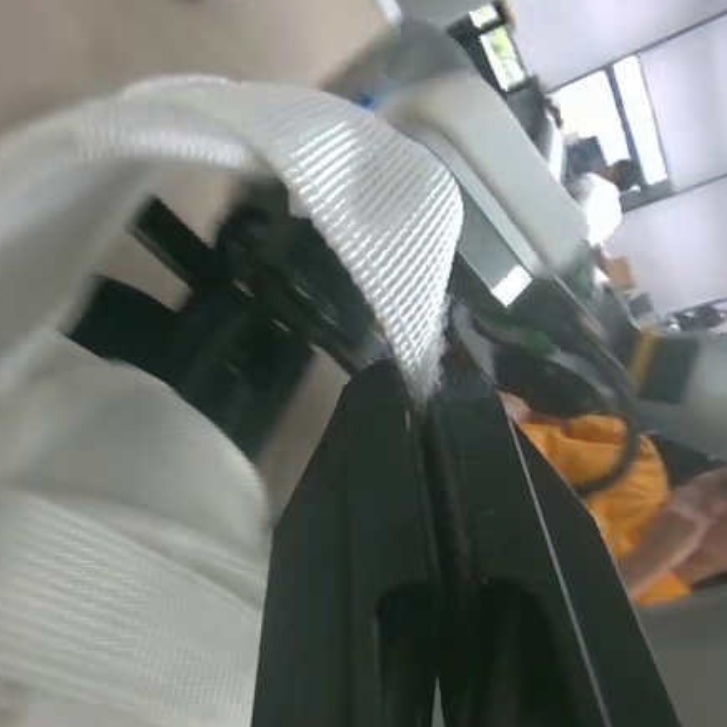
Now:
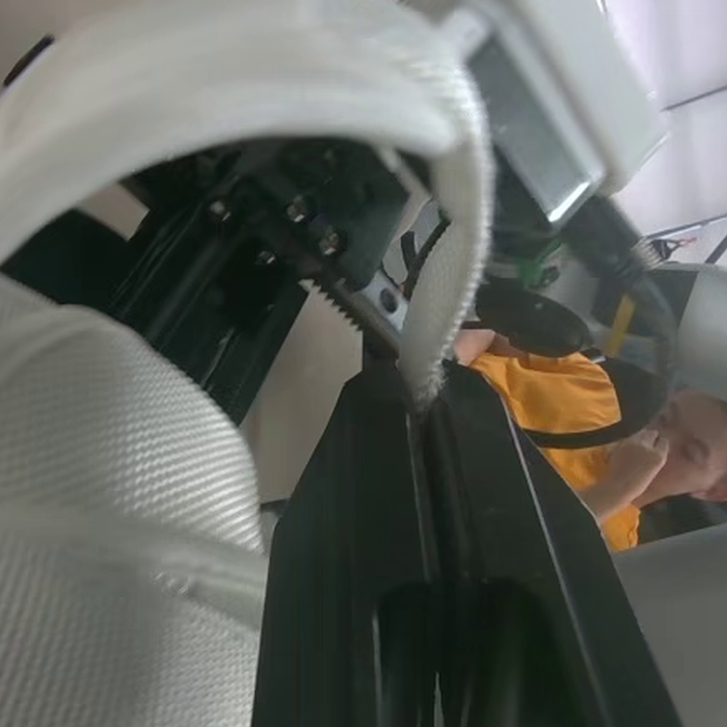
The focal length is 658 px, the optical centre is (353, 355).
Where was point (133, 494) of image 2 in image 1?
[156, 496]
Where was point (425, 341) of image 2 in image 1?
moved
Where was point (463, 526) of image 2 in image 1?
on the gripper
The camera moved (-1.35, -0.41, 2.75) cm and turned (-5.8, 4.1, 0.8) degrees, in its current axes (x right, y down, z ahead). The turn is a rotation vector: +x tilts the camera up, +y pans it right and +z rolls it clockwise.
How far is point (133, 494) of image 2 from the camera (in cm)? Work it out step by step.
Same point in image 1: (156, 496)
Lens distortion: small
Without the rotation = (156, 496) rotated by (5.8, -4.1, -0.8) degrees = (109, 433)
Parallax in y = 433 - 494 = -61 px
Pixels from centre = 433 - 355 = 78 px
Depth = (focal length * move down - pixels from centre * move ahead) / parallax = (658 * (-0.41) - 78 * 2.75) / (-61) = (-269.78 - 214.5) / (-61) = -484.28 / (-61) = 7.9 cm
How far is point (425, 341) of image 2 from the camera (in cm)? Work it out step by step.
Same point in image 1: it moved, so can't triangulate
Depth by eye ≈ 8.0 cm
